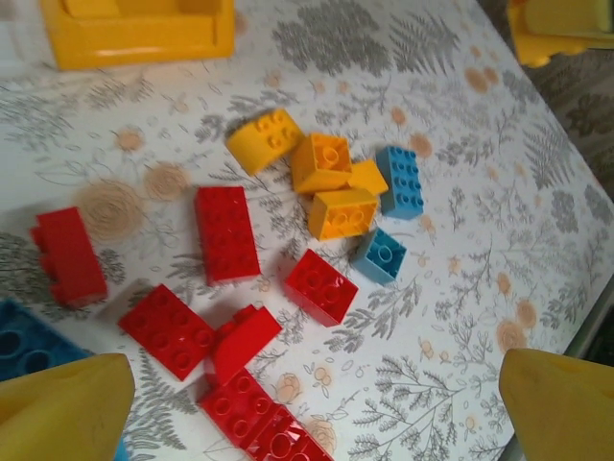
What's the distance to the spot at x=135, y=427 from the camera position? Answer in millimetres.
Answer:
202 millimetres
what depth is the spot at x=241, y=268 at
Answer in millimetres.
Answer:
239 millimetres
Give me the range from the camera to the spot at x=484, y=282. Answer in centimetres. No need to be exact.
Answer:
36 centimetres
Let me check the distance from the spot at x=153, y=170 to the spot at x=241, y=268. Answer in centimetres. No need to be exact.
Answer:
9 centimetres
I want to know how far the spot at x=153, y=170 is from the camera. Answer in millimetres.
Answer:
255 millimetres
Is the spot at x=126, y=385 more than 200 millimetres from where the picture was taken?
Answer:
No
